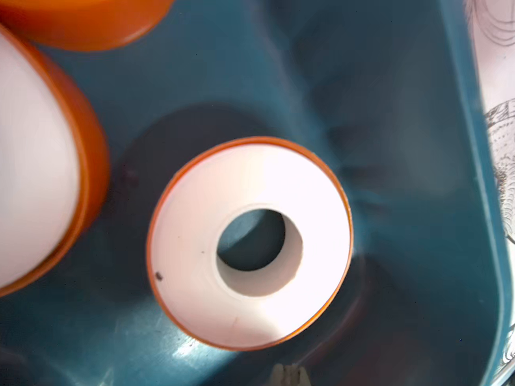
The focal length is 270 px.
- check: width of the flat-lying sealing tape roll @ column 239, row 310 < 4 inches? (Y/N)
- Y.
